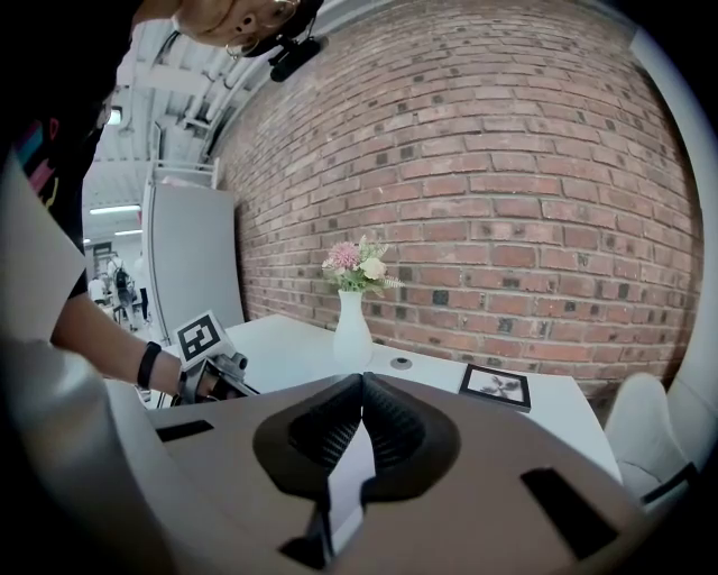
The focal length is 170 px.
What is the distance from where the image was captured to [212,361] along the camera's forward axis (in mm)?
161

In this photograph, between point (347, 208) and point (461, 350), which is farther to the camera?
point (347, 208)

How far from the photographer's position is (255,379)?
0.366 m

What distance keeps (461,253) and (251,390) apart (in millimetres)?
517

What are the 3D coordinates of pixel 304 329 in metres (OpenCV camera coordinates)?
(-0.241, 0.186, 0.680)

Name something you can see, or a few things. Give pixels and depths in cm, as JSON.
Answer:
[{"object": "brick wall", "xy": [506, 190], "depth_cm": 31.2}]

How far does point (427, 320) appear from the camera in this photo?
47.4 cm

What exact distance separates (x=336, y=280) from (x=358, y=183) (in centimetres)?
34.1

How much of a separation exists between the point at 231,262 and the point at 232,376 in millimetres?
1060

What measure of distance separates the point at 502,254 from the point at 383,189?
0.380 m

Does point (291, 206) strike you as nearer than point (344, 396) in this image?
No

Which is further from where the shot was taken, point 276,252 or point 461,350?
point 276,252

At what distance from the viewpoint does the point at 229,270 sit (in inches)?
37.22

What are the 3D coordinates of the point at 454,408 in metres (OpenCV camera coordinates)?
(0.042, 0.056, 0.062)

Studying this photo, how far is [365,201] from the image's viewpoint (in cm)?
51.7

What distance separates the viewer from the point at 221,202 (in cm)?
83.2

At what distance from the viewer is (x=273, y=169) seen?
74.8cm

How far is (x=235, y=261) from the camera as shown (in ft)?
3.169
